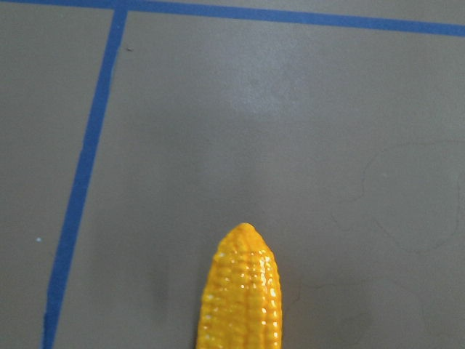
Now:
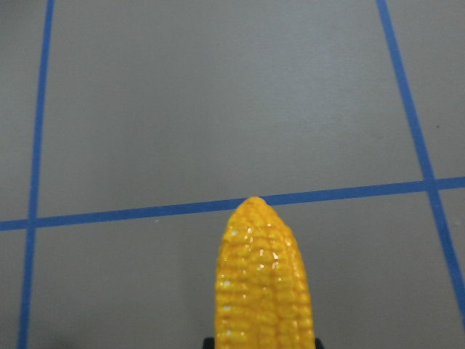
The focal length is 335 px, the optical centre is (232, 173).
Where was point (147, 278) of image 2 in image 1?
out of view
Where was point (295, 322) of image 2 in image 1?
moved
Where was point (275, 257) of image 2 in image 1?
moved
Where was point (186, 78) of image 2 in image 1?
out of view
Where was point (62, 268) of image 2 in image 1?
out of view
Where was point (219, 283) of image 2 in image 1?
moved
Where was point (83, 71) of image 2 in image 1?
out of view
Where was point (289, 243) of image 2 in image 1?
moved
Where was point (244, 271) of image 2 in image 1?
moved
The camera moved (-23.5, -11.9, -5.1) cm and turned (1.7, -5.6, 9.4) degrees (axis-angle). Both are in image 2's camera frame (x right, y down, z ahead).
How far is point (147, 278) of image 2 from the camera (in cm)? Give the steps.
Same point in image 1: out of view, so can't triangulate
Depth: about 31.0 cm
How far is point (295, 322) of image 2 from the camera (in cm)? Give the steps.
Same point in image 1: it moved, so can't triangulate
Depth: about 13.8 cm
